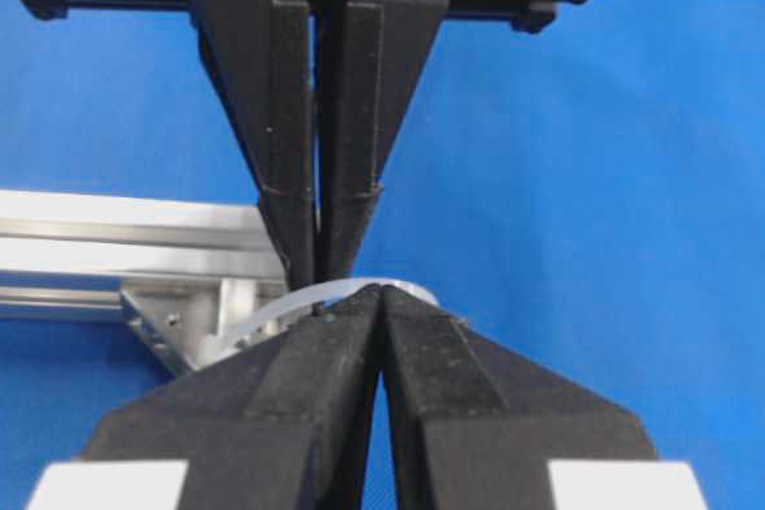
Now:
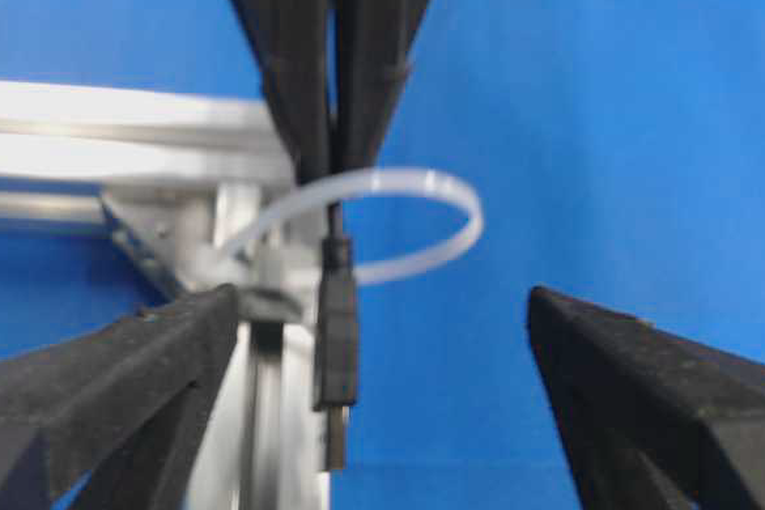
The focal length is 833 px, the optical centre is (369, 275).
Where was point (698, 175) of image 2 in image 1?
[644, 262]
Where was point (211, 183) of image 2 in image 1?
[214, 279]
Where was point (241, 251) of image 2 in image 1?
[240, 341]
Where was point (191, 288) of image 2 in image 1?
[197, 370]
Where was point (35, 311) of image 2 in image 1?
[61, 390]
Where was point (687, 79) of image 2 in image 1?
[635, 174]
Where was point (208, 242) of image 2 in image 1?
[212, 330]
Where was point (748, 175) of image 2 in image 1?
[688, 261]
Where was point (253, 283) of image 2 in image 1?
hidden
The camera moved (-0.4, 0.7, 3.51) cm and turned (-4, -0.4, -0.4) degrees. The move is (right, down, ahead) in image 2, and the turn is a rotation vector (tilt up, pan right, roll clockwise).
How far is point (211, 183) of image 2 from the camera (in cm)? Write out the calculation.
In image 1: (214, 279)
Lens distortion: small
Corrected for the turn = (214, 279) rotated by (4, 0.4, 0.4) degrees = (220, 220)
Parallax in y = 220 − 183 = 37 px
Pixels from centre = 220 − 275 = -55 px
Depth = (focal length × move down − pixels from centre × move ahead) / parallax = (833 × 0.7 − (-55) × 3.51) / 37 = (583.1 − (-193.05)) / 37 = 776.15 / 37 = 21.0 cm
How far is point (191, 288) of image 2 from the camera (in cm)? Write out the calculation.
In image 1: (197, 370)
Lens distortion: small
Corrected for the turn = (197, 370) rotated by (4, 0.4, 0.4) degrees = (204, 310)
Parallax in y = 310 − 288 = 22 px
Pixels from centre = 310 − 275 = 35 px
Depth = (focal length × move down − pixels from centre × move ahead) / parallax = (833 × 0.7 − 35 × 3.51) / 22 = (583.1 − 122.85) / 22 = 460.25 / 22 = 20.9 cm
